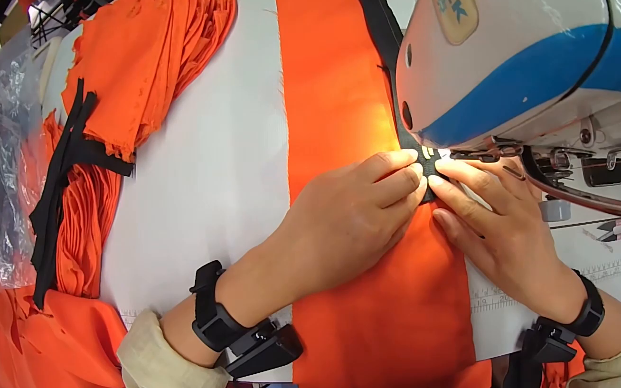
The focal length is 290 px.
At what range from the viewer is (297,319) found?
0.245 metres

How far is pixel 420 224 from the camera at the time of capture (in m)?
0.231

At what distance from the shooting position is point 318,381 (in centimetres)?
23.2

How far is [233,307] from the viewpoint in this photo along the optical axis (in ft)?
0.636

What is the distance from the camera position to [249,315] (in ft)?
0.634

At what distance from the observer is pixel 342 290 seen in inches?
9.42

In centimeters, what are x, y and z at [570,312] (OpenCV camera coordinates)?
(21.4, 9.3, 15.6)

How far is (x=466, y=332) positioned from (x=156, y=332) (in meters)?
0.270

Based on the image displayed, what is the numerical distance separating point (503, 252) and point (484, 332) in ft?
0.345

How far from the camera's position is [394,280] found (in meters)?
0.227

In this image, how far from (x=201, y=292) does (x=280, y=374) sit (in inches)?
4.59

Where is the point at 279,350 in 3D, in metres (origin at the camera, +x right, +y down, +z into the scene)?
(-0.028, 0.121, 0.205)

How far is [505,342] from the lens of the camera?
0.211 m

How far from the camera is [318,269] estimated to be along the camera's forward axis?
0.607ft

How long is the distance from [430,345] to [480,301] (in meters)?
0.063

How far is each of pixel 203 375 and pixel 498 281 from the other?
0.841ft

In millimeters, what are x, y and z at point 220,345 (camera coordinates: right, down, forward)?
(-73, 112, 196)

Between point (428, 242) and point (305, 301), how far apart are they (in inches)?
4.70
